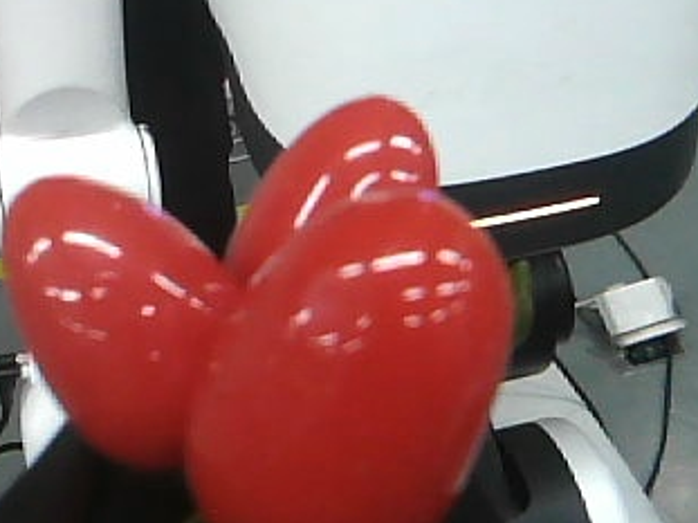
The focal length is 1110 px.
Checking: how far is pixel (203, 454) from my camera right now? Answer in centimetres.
8.6 centimetres
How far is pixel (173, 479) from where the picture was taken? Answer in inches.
3.8 inches
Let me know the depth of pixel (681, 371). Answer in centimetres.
168.5 centimetres
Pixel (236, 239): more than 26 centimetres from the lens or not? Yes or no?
no
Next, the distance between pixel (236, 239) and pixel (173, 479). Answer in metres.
0.024 metres
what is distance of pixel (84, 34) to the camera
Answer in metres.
0.584 metres
